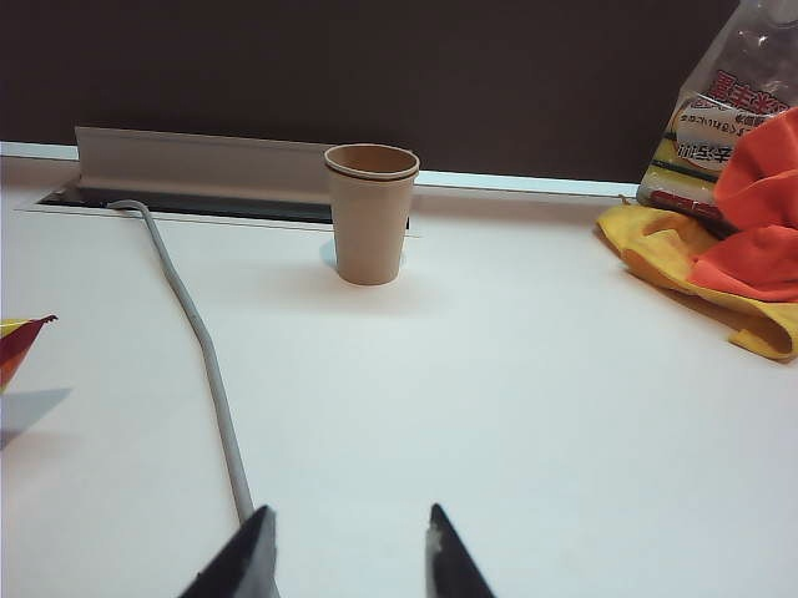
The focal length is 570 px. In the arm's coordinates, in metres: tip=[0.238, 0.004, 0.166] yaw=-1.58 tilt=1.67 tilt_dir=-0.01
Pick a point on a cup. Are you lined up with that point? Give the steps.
Cup: pixel (372, 175)
Where the gripper would land if it went straight down: below the image
Gap right in the image ≈ -0.021 m
Gap up in the image ≈ 0.337 m
Image right, in the arm's axes = (cos(yaw), sin(yaw)) = (cos(-1.58), sin(-1.58)) = (-0.009, -1.000)
Image up, in the arm's axes = (-sin(yaw), cos(yaw)) = (1.000, -0.009)
Move = gap right * image right + gap up * image up = -0.021 * (-0.009, -1.000) + 0.337 * (1.000, -0.009) = (0.337, 0.018) m
Goal = tip + move = (0.238, 0.004) + (0.337, 0.018) = (0.575, 0.022) m
Length of the move = sqrt(0.337^2 + 0.018^2) = 0.337 m
Lined up (within 0.02 m)? 0.337 >= 0.02, so no
